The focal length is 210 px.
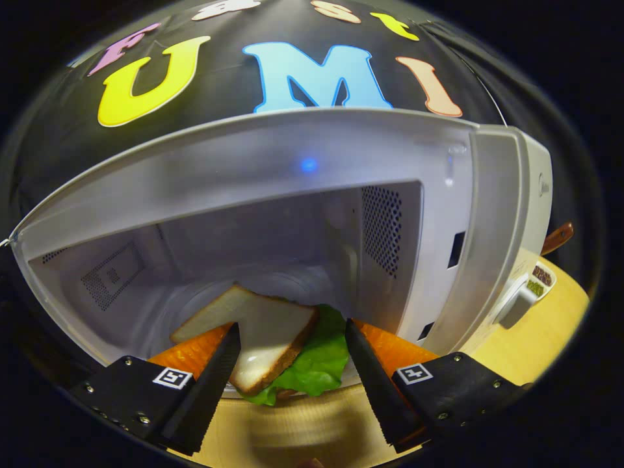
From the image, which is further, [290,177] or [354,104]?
[354,104]

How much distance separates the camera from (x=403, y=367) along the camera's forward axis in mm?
71

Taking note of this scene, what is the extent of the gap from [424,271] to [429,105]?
62.0 cm

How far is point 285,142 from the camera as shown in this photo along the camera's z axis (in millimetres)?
62

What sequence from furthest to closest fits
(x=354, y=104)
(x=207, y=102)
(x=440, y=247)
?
(x=354, y=104), (x=207, y=102), (x=440, y=247)

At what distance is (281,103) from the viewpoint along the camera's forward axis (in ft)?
1.176

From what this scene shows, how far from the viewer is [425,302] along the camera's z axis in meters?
0.102

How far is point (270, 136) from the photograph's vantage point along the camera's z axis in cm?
6.1

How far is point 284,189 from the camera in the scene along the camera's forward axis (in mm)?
69

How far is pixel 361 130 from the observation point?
6.4cm

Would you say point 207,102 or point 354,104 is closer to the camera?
point 207,102

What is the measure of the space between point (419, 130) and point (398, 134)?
1.1cm

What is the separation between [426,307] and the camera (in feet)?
0.341

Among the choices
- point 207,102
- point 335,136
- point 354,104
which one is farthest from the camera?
point 354,104

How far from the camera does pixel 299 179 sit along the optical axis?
0.069 m

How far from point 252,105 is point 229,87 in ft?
0.265

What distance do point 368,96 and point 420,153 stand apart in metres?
0.480

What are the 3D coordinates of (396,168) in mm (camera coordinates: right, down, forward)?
(32, -28, 71)

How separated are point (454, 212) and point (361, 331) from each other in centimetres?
10.0

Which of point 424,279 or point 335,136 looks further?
point 424,279

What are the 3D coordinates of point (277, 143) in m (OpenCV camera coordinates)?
(-0.011, -0.034, 0.062)

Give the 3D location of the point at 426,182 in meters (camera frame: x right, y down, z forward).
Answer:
(0.048, -0.024, 0.075)

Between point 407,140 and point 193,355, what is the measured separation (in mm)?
155
